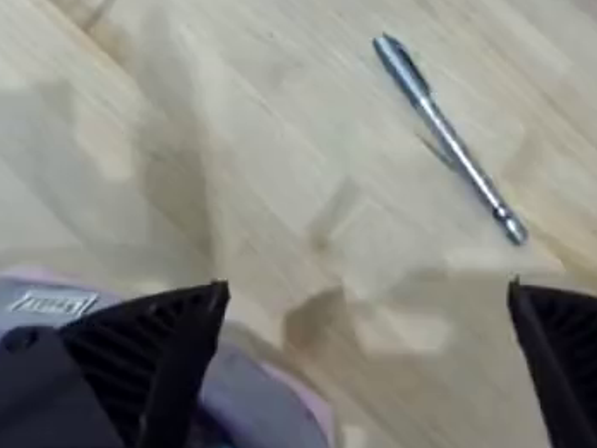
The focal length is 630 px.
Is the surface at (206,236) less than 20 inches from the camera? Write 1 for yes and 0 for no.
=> 1
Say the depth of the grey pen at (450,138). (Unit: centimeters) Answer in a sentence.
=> The camera is separated from the grey pen at (450,138) by 35 centimeters.
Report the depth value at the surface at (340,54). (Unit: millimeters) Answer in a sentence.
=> Relative to the camera, the surface at (340,54) sits at a depth of 375 millimeters.
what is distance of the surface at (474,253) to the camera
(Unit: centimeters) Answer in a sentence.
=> The surface at (474,253) appears at a camera distance of 35 centimeters.
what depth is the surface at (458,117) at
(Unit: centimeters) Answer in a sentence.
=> Relative to the camera, the surface at (458,117) sits at a depth of 36 centimeters.
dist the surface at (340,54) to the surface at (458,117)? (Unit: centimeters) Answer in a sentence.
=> distance from the surface at (340,54) to the surface at (458,117) is roughly 8 centimeters
